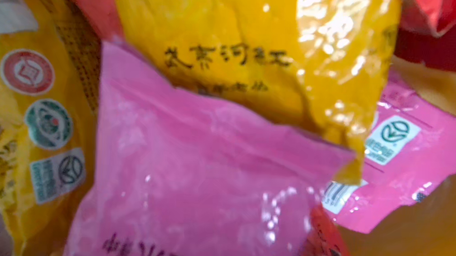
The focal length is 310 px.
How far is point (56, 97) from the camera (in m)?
0.097
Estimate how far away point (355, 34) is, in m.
0.053
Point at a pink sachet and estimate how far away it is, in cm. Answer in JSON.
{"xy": [424, 145], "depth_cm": 9.6}
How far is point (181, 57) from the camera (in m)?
0.062
